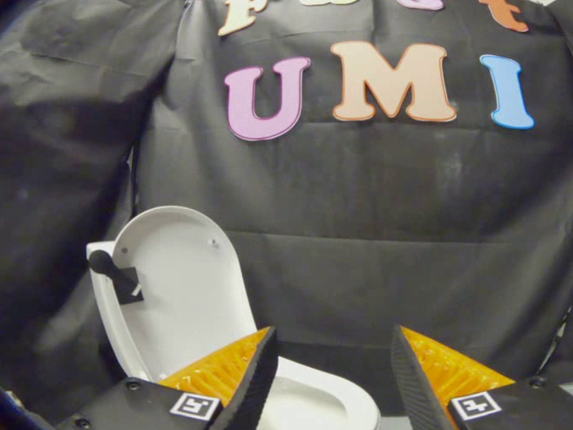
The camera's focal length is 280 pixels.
Operator: Measure the toilet lid @ (179, 283) to the black cloth wall @ (387, 232), straight line. (Unit: cm) Use a full sentence.
Robot: The vector from the toilet lid @ (179, 283) to the black cloth wall @ (387, 232) has a length of 55.5 centimetres.
Operator: The black cloth wall @ (387, 232) vs the toilet lid @ (179, 283): is the first one farther from the camera?
Robot: yes
Operator: Out of the spot at pixel (239, 308) and the spot at pixel (187, 206), which is closer in? Use a full sentence.
Robot: Comparing how far the spot at pixel (239, 308) and the spot at pixel (187, 206) are from the camera, the nearer is the spot at pixel (239, 308).
Operator: Say how far the spot at pixel (537, 245) is from the spot at pixel (338, 157). (Unit: cm) Use a full sentence.
Robot: The distance of the spot at pixel (537, 245) from the spot at pixel (338, 157) is about 69.1 centimetres.
Operator: What distance separates the spot at pixel (338, 157) from the camera (cm)? Use a full sentence.
Robot: The distance from the camera to the spot at pixel (338, 157) is 74.5 centimetres.
Operator: Which one is less deep in the scene, the spot at pixel (537, 245) or the spot at pixel (399, 411)? Use a full sentence.
Robot: Comparing the spot at pixel (537, 245) with the spot at pixel (399, 411), the nearer to the camera is the spot at pixel (537, 245).
